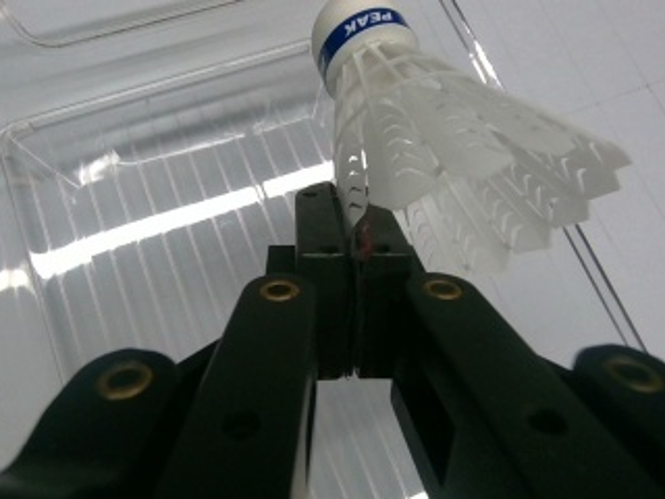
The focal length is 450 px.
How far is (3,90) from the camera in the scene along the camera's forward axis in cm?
18.1

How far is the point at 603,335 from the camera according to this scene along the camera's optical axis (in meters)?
0.192

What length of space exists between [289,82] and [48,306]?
135mm

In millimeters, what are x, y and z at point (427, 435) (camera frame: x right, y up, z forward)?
(15, -31, 75)

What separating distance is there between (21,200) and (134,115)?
5.6 centimetres

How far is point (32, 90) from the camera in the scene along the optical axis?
183mm

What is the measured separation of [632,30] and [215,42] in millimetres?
209

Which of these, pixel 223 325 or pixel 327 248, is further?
pixel 223 325

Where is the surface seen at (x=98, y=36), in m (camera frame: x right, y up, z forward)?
(-0.103, 0.094, 0.193)

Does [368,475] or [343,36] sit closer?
[343,36]

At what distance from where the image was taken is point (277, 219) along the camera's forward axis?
184mm

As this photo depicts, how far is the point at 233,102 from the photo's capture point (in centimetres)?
19.4

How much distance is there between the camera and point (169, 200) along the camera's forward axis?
0.591ft

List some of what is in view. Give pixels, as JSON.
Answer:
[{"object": "shuttlecock", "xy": [451, 156]}]

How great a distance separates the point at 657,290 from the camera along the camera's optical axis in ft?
0.659

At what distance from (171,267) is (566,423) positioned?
0.494 feet

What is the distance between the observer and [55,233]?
0.560ft

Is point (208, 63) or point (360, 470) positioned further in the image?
point (208, 63)
